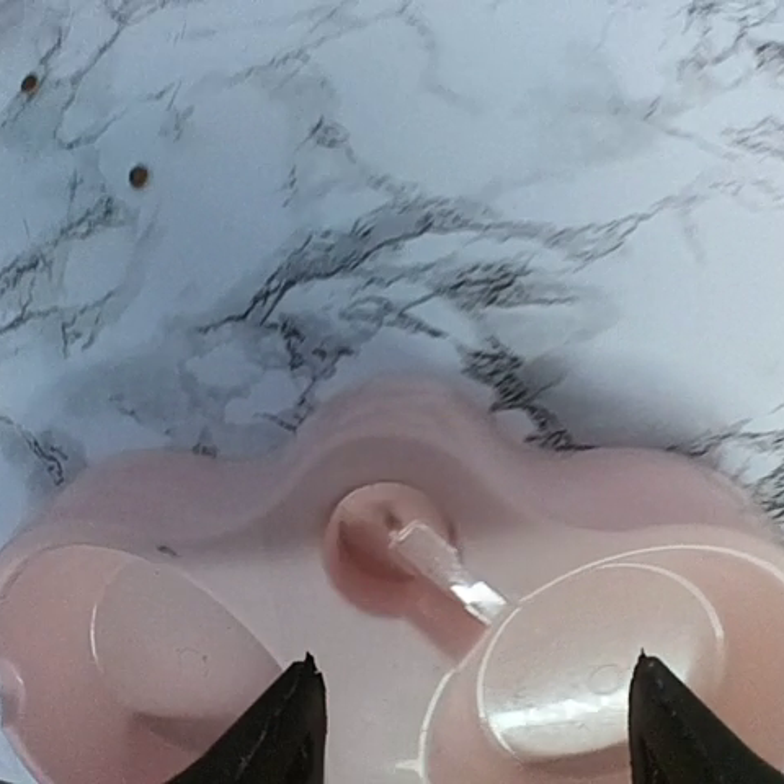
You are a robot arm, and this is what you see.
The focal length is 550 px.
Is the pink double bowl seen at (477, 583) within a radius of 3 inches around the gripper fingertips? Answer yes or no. Yes.
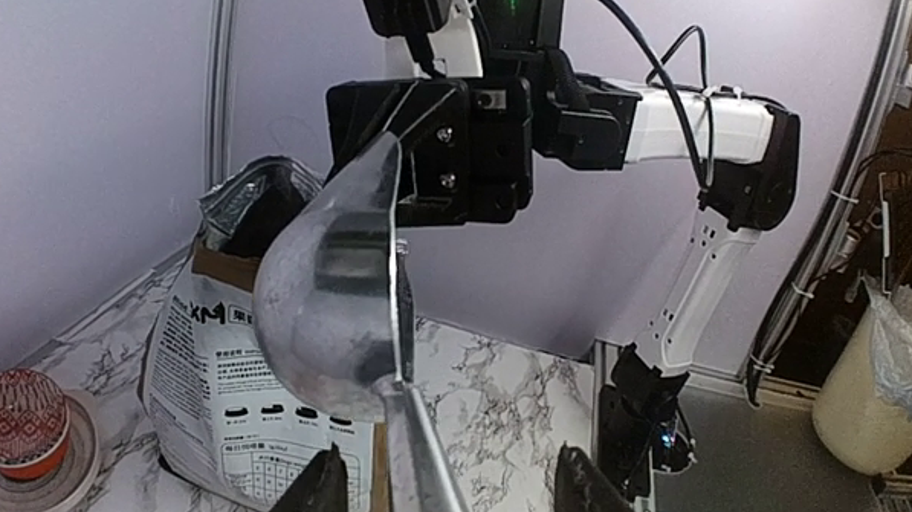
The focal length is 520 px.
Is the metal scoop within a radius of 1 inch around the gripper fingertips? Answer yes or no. No.
